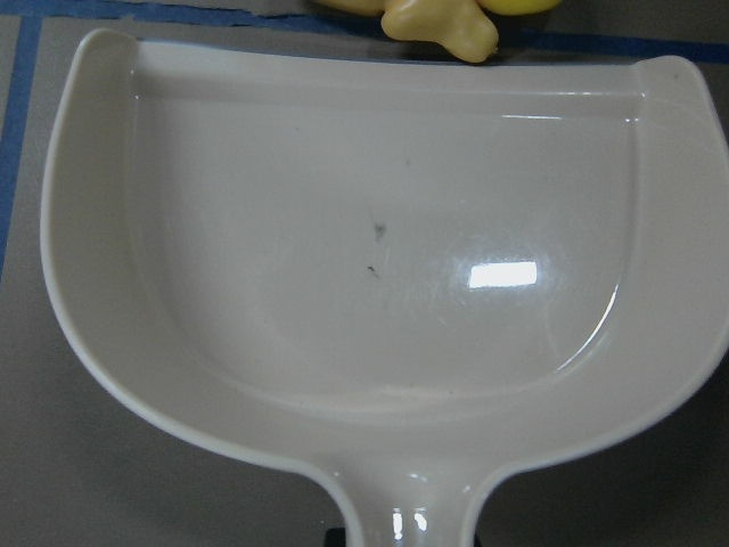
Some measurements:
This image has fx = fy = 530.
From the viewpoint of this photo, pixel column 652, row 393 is 180 mm away.
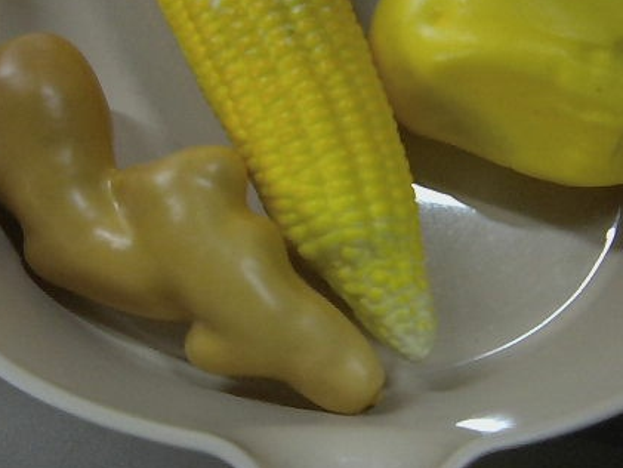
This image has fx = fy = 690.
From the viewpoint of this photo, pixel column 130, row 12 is 222 mm away.
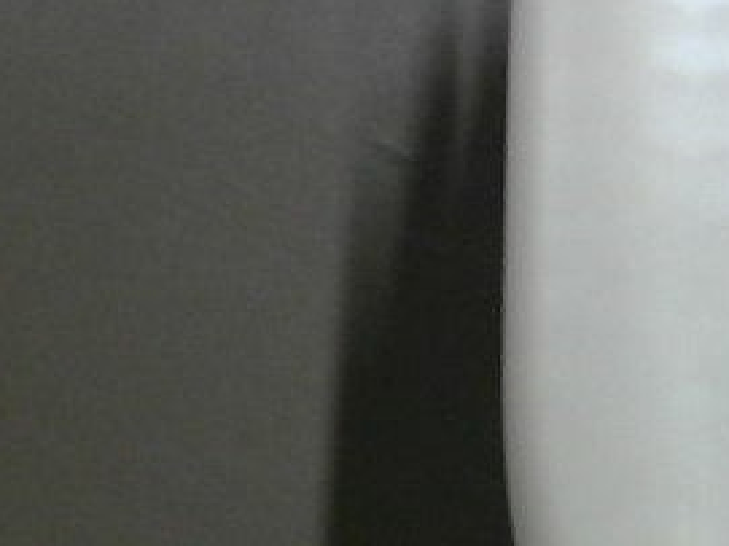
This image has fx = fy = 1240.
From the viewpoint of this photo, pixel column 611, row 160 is 128 mm away.
